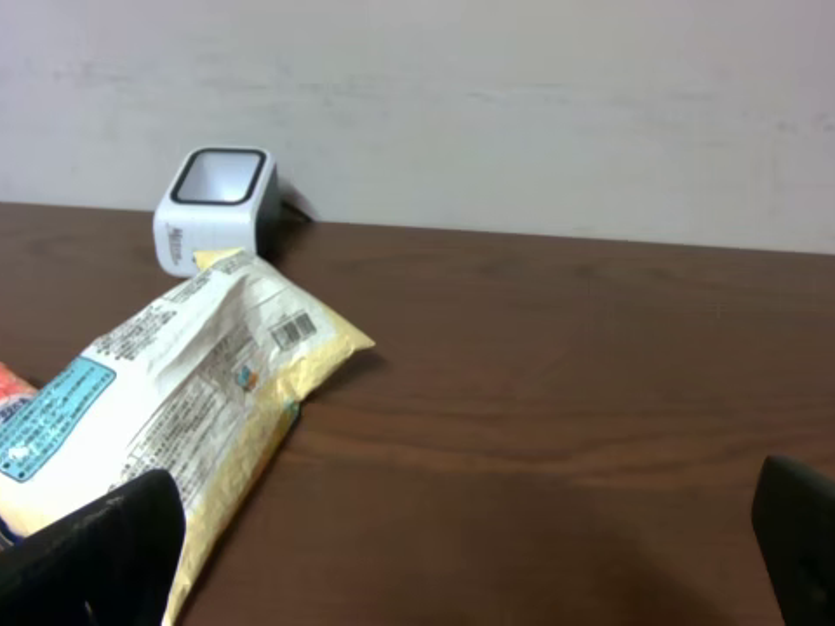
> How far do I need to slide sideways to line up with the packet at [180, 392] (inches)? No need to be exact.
From here, 5 inches left.
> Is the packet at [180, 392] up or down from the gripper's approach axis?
It's down.
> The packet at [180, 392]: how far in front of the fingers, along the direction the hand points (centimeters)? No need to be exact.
Around 16 centimeters to go.
